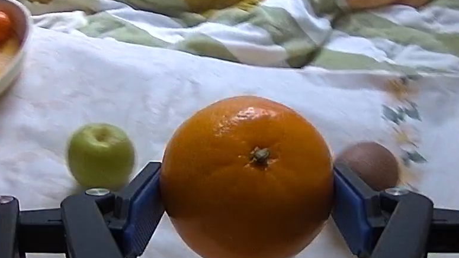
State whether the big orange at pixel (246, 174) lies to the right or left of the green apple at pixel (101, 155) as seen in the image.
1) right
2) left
1) right
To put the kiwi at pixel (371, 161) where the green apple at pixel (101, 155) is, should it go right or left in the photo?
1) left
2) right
1) left
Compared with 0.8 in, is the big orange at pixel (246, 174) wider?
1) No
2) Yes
2) Yes
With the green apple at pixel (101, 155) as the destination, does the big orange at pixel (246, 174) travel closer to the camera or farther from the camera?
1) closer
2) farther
2) farther
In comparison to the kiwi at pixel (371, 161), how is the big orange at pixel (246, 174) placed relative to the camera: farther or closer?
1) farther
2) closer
2) closer
